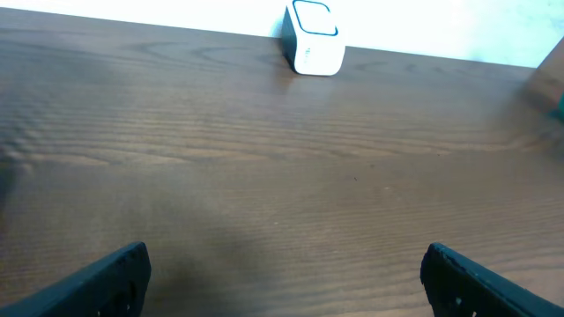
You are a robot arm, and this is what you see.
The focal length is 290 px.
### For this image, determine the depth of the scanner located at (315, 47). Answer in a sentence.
From the look of it, the scanner located at (315, 47) is 46.1 cm from the camera.

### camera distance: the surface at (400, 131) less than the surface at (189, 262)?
No.

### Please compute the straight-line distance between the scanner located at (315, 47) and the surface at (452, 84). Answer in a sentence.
The 3D distance between the scanner located at (315, 47) and the surface at (452, 84) comes to 35.0 cm.

